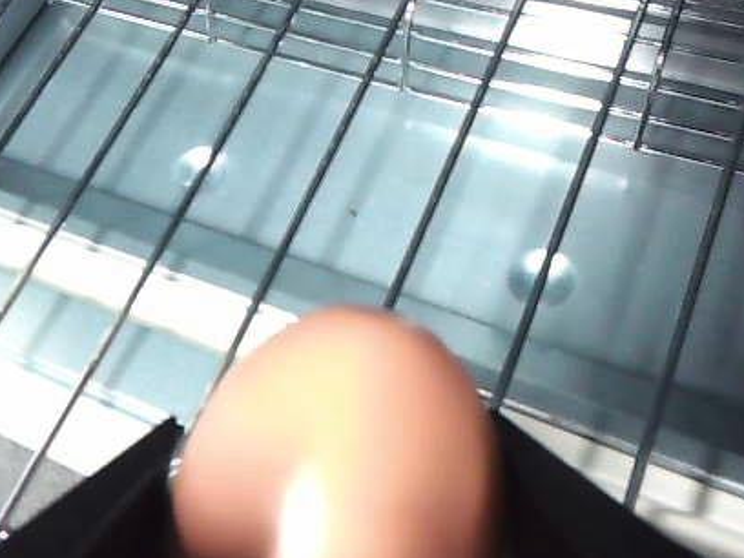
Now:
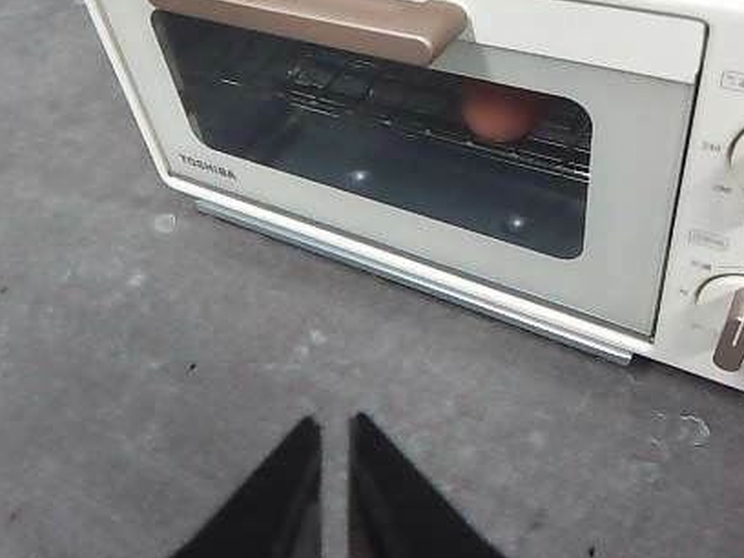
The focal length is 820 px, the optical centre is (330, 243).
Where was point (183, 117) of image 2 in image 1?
out of view
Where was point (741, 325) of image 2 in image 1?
out of view
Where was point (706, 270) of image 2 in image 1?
out of view
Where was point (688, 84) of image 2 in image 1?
out of view
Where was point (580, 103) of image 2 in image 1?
out of view
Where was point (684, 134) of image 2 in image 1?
out of view
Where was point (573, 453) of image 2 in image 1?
out of view
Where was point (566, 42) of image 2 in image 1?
out of view
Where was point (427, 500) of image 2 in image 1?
on the gripper
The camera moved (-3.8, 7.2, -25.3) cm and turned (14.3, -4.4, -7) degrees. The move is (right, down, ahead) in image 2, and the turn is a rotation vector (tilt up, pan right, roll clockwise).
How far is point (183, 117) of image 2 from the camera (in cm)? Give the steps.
In image 1: out of view, so can't triangulate
Estimated depth ≈ 45.4 cm
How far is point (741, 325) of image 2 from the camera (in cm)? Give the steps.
In image 1: out of view, so can't triangulate
Estimated depth ≈ 30.0 cm
